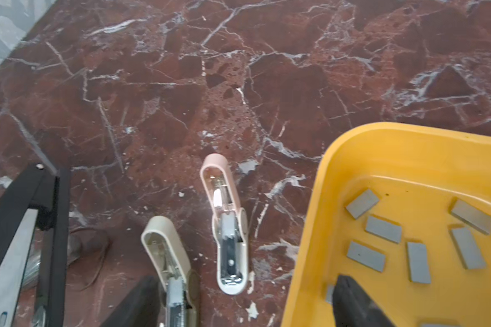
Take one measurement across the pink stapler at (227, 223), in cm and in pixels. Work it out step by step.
Actual size ≈ 3.3 cm
Edge pixels: (211, 226), (247, 220)
Apparent size = √((247 - 211)² + (226 - 220)²) = 36 px
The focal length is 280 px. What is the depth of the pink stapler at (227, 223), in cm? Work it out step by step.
Depth = focal length · actual size / apparent size = 280 · 3.3 / 36 = 25.7 cm
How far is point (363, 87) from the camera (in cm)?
31.3
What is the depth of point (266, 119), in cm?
32.6
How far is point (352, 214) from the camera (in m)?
0.244
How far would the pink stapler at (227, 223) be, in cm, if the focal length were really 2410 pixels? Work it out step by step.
Depth = focal length · actual size / apparent size = 2410 · 3.3 / 36 = 220.9 cm
